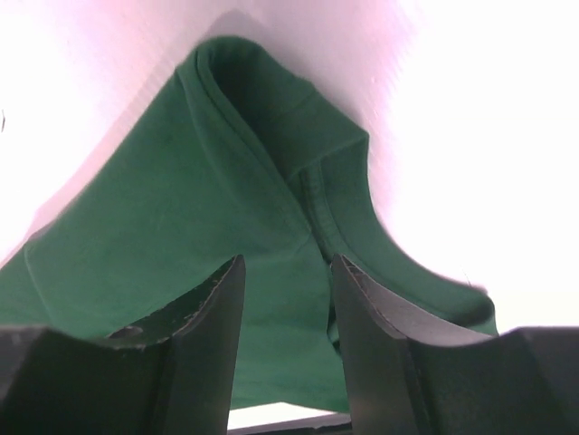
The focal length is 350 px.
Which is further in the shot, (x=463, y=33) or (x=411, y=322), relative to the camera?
(x=463, y=33)

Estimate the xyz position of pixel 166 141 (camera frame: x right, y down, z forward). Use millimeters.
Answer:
(-55, -35, 156)

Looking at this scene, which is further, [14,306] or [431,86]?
[14,306]

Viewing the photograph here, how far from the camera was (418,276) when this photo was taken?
0.199 m

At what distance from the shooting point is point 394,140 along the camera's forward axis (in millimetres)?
154

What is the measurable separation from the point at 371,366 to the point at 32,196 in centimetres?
22.3

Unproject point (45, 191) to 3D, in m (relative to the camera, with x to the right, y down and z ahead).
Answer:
(-0.145, -0.018, 0.205)

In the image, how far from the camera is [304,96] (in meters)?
0.139

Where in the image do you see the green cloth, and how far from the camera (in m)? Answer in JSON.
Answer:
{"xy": [182, 208], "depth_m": 0.176}

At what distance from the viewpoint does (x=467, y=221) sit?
0.575 feet

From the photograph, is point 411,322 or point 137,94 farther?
point 137,94

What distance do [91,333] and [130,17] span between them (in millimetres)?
217

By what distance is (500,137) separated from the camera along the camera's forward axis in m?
0.148

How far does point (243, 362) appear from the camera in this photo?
0.825 ft

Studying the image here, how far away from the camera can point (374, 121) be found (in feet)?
0.492

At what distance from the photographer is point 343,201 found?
0.556ft

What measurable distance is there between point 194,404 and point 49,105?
16.6 centimetres

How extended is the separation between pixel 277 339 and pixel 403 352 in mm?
180
